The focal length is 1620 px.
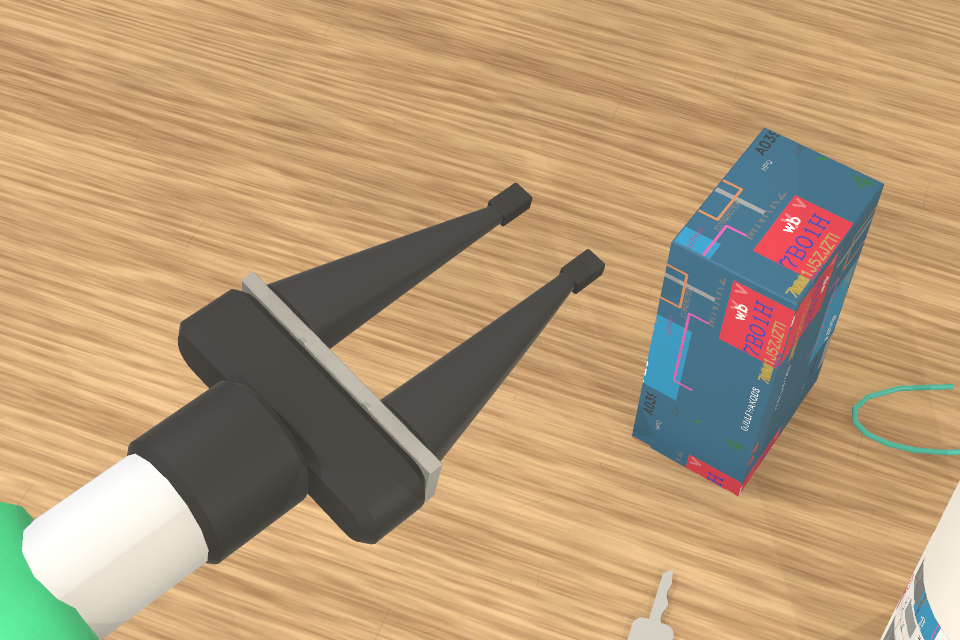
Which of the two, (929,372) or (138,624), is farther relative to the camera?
(929,372)

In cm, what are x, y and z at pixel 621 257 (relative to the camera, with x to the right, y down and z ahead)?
(8.1, -3.6, 92.3)

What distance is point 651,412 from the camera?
81.9 centimetres

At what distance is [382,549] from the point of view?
0.80 m

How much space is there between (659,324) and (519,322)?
18.4 centimetres

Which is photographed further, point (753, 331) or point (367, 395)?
point (753, 331)

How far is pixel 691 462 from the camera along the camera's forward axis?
32.59 inches

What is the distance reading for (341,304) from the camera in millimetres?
585

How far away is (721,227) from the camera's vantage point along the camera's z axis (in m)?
0.73

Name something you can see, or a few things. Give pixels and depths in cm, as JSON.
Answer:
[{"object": "box", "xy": [751, 307], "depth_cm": 72.2}]

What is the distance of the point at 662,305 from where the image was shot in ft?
2.49

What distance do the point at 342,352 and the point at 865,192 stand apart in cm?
29.1

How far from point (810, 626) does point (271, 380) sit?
0.34m

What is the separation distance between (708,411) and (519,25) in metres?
0.36

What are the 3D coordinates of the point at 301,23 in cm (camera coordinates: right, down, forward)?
(-11.4, -19.0, 103.6)

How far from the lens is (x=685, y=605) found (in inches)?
30.88

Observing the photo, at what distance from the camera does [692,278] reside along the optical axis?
2.403ft

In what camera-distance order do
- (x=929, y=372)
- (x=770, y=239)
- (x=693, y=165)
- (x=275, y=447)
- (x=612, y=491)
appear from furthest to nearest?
(x=693, y=165) → (x=929, y=372) → (x=612, y=491) → (x=770, y=239) → (x=275, y=447)
